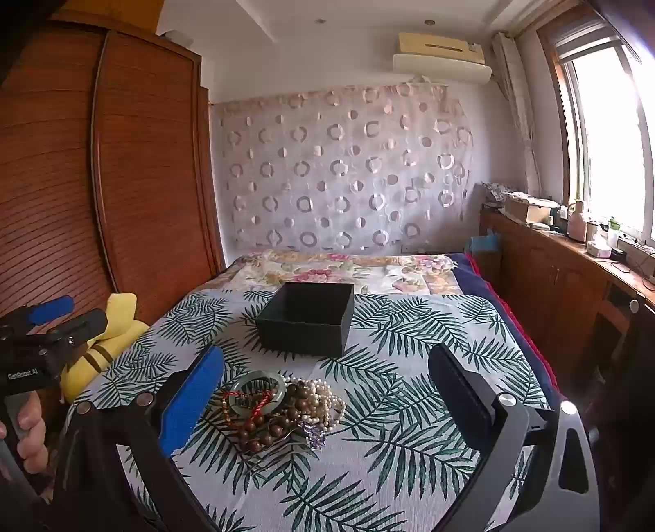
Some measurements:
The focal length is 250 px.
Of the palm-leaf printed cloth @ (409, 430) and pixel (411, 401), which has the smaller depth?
The palm-leaf printed cloth @ (409, 430) is nearer the lens.
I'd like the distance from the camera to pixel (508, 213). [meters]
The camera is 1.497 meters from pixel (508, 213).
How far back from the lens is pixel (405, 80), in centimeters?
Estimated at 160.5 centimeters.
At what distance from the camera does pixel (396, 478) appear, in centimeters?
I'd say 17.2 centimeters.
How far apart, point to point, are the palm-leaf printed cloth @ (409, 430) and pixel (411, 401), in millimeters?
About 41 millimeters apart.
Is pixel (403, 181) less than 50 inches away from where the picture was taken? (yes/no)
no
